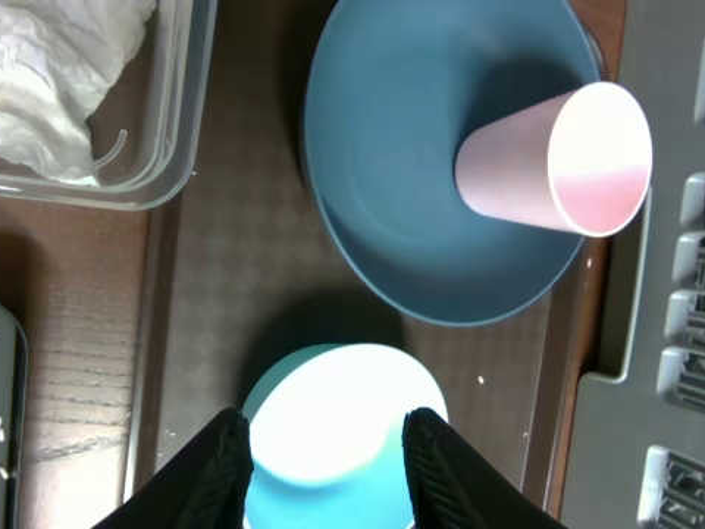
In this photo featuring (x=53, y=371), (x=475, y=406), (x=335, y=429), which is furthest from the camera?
(x=475, y=406)

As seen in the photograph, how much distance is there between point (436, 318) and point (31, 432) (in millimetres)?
208

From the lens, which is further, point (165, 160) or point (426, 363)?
point (426, 363)

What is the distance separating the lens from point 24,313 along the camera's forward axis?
0.209 metres

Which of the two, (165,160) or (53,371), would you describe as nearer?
(165,160)

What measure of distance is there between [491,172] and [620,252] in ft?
0.560

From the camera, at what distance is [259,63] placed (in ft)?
0.814

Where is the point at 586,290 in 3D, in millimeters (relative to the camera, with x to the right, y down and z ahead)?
(184, 20, 386)

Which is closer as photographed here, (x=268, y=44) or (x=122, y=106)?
(x=122, y=106)

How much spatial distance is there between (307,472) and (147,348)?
0.397 feet

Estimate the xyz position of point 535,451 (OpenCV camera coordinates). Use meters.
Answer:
(0.138, 0.142, 0.369)

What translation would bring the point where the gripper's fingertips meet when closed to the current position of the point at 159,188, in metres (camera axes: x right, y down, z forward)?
(-0.053, -0.057, 0.049)

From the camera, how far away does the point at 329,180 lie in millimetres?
263

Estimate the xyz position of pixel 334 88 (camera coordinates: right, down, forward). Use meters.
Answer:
(-0.010, -0.093, 0.253)

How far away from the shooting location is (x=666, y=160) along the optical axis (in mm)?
347

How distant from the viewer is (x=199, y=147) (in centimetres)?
23.7

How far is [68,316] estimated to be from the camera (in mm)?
217

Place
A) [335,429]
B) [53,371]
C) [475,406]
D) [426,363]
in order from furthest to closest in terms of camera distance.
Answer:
[475,406], [426,363], [335,429], [53,371]

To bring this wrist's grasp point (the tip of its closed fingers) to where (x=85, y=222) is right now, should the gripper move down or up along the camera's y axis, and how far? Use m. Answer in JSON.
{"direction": "up", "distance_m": 0.054}

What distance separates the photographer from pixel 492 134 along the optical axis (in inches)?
10.88

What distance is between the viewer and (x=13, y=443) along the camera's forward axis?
20.9 centimetres

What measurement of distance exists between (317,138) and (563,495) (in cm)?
35.2

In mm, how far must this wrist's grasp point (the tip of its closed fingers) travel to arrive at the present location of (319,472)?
211

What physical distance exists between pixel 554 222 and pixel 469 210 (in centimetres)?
7.6

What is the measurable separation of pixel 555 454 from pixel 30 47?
420 mm

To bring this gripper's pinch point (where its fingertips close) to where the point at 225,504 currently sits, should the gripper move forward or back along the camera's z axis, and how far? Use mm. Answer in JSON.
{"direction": "back", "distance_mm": 19}

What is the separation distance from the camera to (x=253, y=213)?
0.254 m
